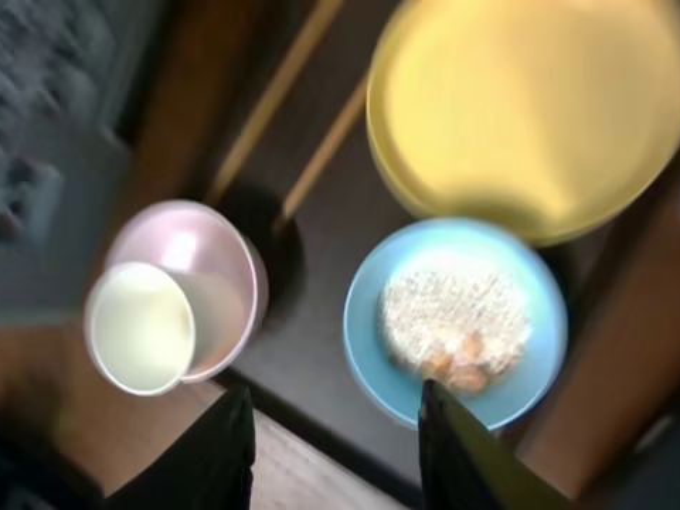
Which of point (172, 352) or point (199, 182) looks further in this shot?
point (199, 182)

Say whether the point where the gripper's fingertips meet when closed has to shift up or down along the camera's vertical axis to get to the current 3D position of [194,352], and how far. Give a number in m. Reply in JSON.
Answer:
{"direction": "down", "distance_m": 0.020}

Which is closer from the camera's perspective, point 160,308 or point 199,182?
point 160,308

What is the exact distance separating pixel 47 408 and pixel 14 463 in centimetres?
4.9

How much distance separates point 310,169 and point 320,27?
10.5 centimetres

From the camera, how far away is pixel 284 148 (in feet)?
1.11

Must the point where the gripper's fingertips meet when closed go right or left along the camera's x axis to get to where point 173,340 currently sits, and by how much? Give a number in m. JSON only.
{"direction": "left", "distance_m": 0.093}

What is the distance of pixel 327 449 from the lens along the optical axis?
0.32 m

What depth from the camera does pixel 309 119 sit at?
33.5cm

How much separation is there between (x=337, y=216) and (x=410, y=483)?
18.8 centimetres

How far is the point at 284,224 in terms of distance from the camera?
0.34 meters

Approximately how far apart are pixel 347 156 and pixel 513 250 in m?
0.13

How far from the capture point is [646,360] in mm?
275

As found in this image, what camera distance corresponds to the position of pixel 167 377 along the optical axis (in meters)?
0.26

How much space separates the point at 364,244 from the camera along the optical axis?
0.32 meters

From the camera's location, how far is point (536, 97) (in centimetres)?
29.3

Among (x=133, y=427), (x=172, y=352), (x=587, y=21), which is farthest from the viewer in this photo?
(x=133, y=427)

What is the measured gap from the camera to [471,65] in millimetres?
304

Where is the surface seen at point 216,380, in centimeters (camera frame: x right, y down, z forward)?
(-9.5, 9.6, 35.0)

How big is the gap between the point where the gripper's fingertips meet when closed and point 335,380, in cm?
23.6

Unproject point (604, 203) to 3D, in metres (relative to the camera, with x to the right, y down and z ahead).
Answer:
(0.156, -0.031, 0.275)

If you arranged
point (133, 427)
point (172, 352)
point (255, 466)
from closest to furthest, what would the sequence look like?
point (172, 352), point (255, 466), point (133, 427)

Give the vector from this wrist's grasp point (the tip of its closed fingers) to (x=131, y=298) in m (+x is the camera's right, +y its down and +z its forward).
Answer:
(-0.122, -0.009, 0.176)

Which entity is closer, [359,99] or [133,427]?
[359,99]

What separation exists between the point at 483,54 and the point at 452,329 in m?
0.18

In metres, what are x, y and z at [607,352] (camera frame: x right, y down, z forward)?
(0.161, 0.059, 0.281)

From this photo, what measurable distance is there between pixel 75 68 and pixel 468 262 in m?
0.29
